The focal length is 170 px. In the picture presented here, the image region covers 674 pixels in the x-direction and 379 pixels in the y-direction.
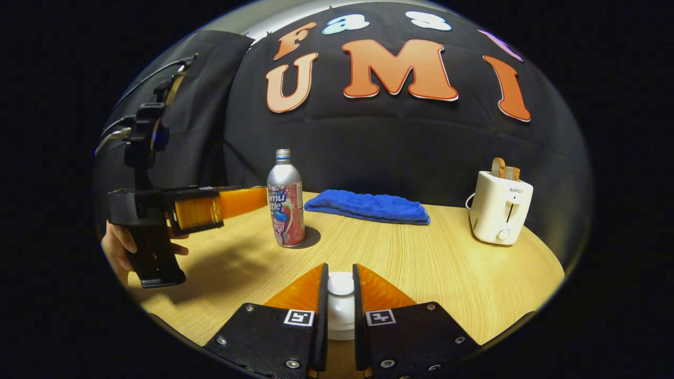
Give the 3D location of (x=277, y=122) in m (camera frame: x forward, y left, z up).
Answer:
(0.626, 0.258, 0.348)

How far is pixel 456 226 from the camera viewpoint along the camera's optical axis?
1.161ft

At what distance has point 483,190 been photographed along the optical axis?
28.7cm

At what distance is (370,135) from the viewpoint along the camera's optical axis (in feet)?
1.643

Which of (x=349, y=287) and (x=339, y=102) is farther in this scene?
(x=339, y=102)

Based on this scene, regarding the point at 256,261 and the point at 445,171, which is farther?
the point at 445,171

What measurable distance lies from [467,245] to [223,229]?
0.574m

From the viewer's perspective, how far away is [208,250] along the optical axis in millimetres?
255

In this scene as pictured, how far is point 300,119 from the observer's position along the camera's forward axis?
1.907 feet

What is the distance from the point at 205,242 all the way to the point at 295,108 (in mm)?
608

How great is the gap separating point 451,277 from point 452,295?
4.3 centimetres

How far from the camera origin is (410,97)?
1.297ft

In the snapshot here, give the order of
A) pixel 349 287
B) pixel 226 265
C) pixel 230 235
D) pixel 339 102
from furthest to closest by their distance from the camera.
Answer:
pixel 339 102 → pixel 230 235 → pixel 226 265 → pixel 349 287

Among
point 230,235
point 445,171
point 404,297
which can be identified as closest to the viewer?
point 404,297

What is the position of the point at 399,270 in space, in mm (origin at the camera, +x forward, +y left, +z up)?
(232, -99, -139)

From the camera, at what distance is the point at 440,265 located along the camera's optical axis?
22.5 centimetres

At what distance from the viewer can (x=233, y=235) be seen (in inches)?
12.85

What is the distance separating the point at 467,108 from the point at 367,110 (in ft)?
1.066

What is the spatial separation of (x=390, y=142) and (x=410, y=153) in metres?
0.073

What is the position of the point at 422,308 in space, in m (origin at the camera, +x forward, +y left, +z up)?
(0.065, -0.048, -0.074)

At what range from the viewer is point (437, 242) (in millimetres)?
298

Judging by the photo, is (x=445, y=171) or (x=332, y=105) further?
(x=332, y=105)

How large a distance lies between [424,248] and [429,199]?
10.78 inches
